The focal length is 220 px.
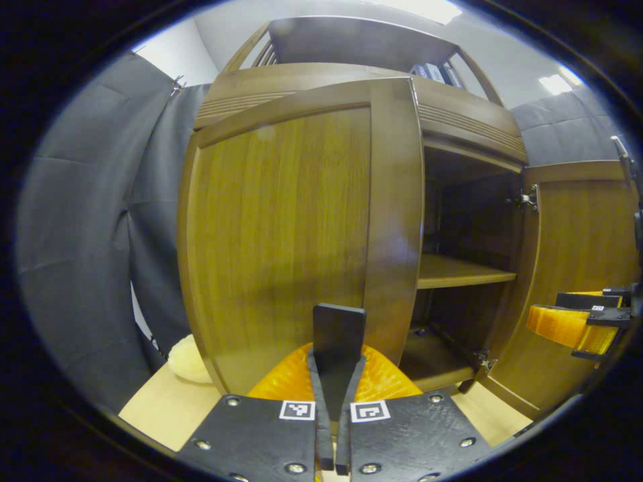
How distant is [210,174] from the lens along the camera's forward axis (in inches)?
7.09

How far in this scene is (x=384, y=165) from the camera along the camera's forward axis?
11.9 centimetres

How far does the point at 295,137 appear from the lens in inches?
5.69

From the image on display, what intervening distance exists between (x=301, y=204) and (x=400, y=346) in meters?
0.13

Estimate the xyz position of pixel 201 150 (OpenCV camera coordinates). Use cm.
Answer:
(-13.0, -11.0, 18.5)

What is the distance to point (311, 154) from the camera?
0.14 metres

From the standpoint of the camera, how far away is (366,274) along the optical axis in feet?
0.42

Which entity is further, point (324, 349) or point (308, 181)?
point (308, 181)

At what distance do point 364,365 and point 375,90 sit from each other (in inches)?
7.72

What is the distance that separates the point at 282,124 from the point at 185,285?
209mm

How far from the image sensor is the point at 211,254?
0.608 ft

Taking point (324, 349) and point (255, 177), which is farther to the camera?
point (255, 177)

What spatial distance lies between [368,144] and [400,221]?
2.38 inches

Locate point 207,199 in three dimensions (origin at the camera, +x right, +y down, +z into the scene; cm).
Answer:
(-11.0, -4.6, 18.3)

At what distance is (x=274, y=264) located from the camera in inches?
6.22

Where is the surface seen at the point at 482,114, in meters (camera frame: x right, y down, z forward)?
(0.233, -0.218, 0.193)

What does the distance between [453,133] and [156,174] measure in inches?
30.47

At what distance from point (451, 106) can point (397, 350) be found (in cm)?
32.1

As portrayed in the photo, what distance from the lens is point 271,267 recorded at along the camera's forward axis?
0.16 meters

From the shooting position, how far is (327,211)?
0.14 m
